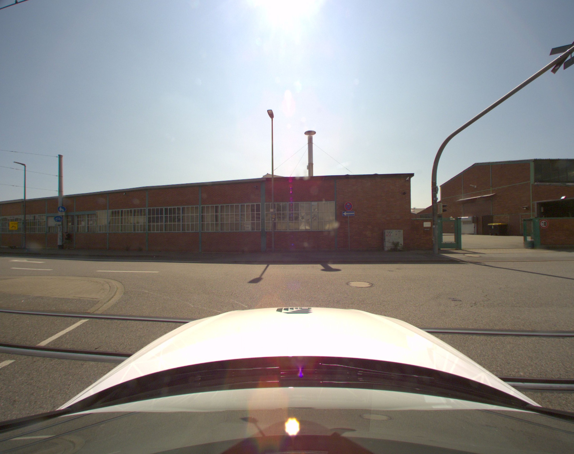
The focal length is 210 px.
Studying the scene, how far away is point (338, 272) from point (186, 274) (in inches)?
223

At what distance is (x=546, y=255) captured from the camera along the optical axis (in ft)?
38.6

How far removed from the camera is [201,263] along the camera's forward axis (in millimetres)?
11268

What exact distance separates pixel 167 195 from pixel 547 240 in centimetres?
2720

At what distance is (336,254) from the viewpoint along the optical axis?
1284cm

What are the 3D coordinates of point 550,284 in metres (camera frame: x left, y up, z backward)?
(-7.07, -1.58, -5.85)

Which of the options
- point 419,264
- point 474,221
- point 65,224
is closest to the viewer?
point 419,264

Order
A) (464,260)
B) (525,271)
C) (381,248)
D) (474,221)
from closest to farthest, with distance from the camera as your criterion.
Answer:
(525,271) → (464,260) → (381,248) → (474,221)

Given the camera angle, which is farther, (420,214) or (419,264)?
(420,214)

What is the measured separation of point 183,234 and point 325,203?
11.3 m

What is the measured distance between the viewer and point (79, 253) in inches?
688

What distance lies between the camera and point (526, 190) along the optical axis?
69.9 feet

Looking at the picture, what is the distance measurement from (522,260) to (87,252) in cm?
2999

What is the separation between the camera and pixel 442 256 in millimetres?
11796

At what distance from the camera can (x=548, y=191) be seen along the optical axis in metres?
19.5

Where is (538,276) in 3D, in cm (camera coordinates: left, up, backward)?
(-808, -163, -701)

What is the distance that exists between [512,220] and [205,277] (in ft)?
99.8

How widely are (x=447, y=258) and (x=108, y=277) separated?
49.3 ft

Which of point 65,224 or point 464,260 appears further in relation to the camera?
point 65,224

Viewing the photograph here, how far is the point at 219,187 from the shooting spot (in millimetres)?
16066

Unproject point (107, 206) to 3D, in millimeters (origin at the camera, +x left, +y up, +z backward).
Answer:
(16404, 1706, -19245)

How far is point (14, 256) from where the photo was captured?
1734 centimetres

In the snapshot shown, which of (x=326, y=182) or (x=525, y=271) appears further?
(x=326, y=182)
